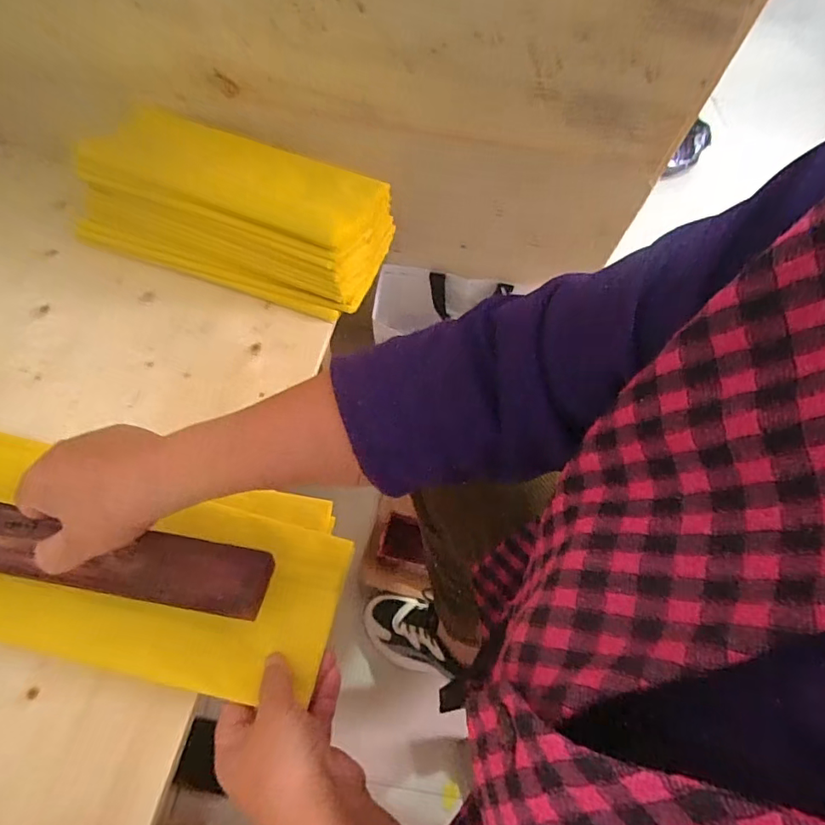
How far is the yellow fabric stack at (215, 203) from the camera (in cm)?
63.1
